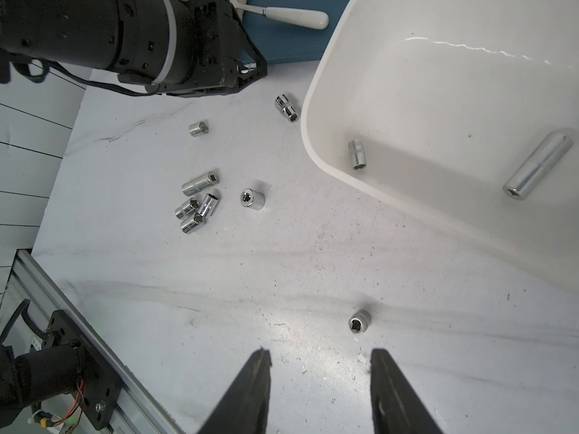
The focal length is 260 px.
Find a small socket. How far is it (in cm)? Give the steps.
Pixel: (282, 104)
Edges: (277, 97), (296, 120)
Apparent size = √((296 − 277)² + (120 − 97)²) = 30 px
True size ≈ 3.3 cm
Distance from the camera = focal length × true size ÷ apparent size = 260 × 3.3 ÷ 30 = 28.6 cm
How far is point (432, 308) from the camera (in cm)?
21.5
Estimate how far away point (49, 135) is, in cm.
49.1
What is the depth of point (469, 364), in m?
0.20
